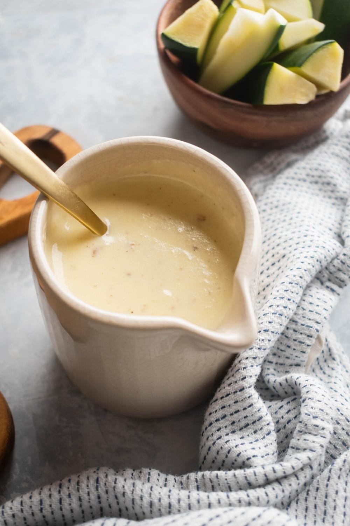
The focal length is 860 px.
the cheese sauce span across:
82 mm
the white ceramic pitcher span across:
88 mm
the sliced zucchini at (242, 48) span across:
22 mm
